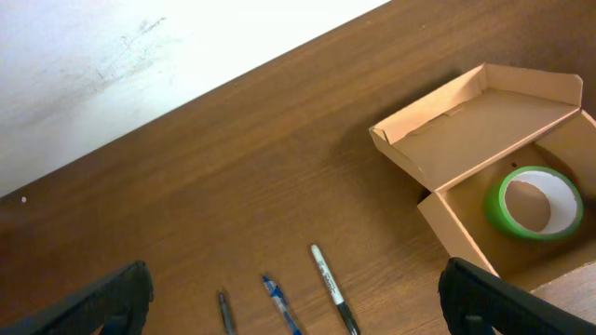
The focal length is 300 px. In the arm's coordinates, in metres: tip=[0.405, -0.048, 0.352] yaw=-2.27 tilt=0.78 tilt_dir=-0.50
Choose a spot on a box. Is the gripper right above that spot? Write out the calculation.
Box: at (501, 121)
Going straight down, the gripper lands at: (346, 266)
Offset right in the image: about 0.204 m
Offset up in the image: about 0.175 m
Image right, in the arm's axes = (cos(yaw), sin(yaw)) = (cos(-2.27), sin(-2.27)) = (-0.644, -0.765)
Image up, in the arm's axes = (-sin(yaw), cos(yaw)) = (0.765, -0.644)
Move = offset right * image right + offset up * image up = 0.204 * (-0.644, -0.765) + 0.175 * (0.765, -0.644) = (0.002, -0.269) m
New position = tip + move = (0.405, -0.048) + (0.002, -0.269) = (0.407, -0.317) m
Distance to move = sqrt(0.002^2 + (-0.269)^2) = 0.269 m
Lined up (within 0.02 m)? 0.269 >= 0.02, so no
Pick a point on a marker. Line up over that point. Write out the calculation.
Marker: at (333, 289)
Going straight down, the gripper lands at: (346, 266)
Offset right in the image: about -0.018 m
Offset up in the image: about -0.031 m
Image right, in the arm's axes = (cos(yaw), sin(yaw)) = (cos(-2.27), sin(-2.27)) = (-0.644, -0.765)
Image up, in the arm's axes = (-sin(yaw), cos(yaw)) = (0.765, -0.644)
Move = offset right * image right + offset up * image up = -0.018 * (-0.644, -0.765) + (-0.031) * (0.765, -0.644) = (-0.012, 0.034) m
New position = tip + move = (0.405, -0.048) + (-0.012, 0.034) = (0.393, -0.014) m
Distance to move = sqrt((-0.012)^2 + 0.034^2) = 0.036 m
Lined up already (within 0.02 m)? 0.036 >= 0.02, so no
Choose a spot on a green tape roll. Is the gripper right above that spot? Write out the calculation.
Green tape roll: at (553, 184)
Going straight down, the gripper lands at: (346, 266)
Offset right in the image: about 0.268 m
Offset up in the image: about 0.101 m
Image right, in the arm's axes = (cos(yaw), sin(yaw)) = (cos(-2.27), sin(-2.27)) = (-0.644, -0.765)
Image up, in the arm's axes = (-sin(yaw), cos(yaw)) = (0.765, -0.644)
Move = offset right * image right + offset up * image up = 0.268 * (-0.644, -0.765) + 0.101 * (0.765, -0.644) = (-0.095, -0.270) m
New position = tip + move = (0.405, -0.048) + (-0.095, -0.270) = (0.310, -0.318) m
Distance to move = sqrt((-0.095)^2 + (-0.270)^2) = 0.286 m
Lined up (within 0.02 m)? 0.286 >= 0.02, so no
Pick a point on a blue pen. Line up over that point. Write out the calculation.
Blue pen: at (272, 287)
Going straight down, the gripper lands at: (346, 266)
Offset right in the image: about -0.107 m
Offset up in the image: about -0.030 m
Image right, in the arm's axes = (cos(yaw), sin(yaw)) = (cos(-2.27), sin(-2.27)) = (-0.644, -0.765)
Image up, in the arm's axes = (-sin(yaw), cos(yaw)) = (0.765, -0.644)
Move = offset right * image right + offset up * image up = -0.107 * (-0.644, -0.765) + (-0.030) * (0.765, -0.644) = (0.046, 0.101) m
New position = tip + move = (0.405, -0.048) + (0.046, 0.101) = (0.451, 0.053) m
Distance to move = sqrt(0.046^2 + 0.101^2) = 0.111 m
Lined up already (within 0.02 m)? 0.111 >= 0.02, so no
